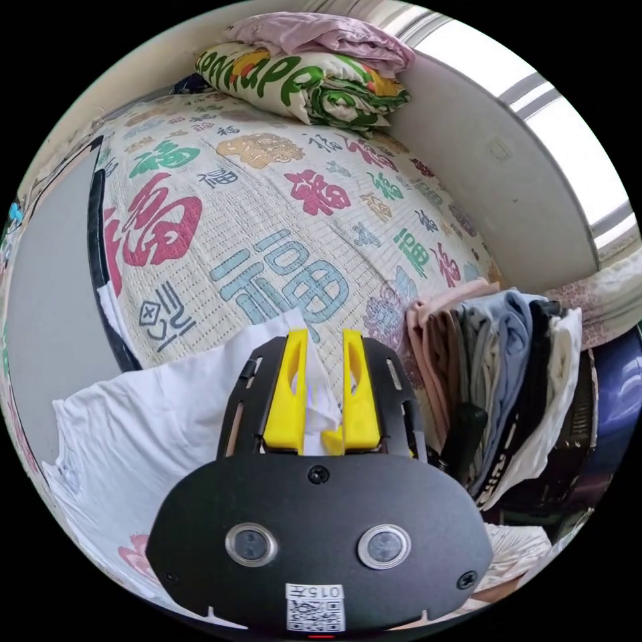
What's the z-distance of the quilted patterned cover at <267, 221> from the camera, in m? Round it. Approximately 0.39m
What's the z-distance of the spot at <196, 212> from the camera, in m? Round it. Approximately 0.32m
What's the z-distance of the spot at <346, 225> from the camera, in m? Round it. Approximately 0.48m
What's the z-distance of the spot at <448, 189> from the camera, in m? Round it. Approximately 0.93m
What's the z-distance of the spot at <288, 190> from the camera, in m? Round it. Approximately 0.44m
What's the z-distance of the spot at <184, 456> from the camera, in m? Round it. Approximately 0.22m
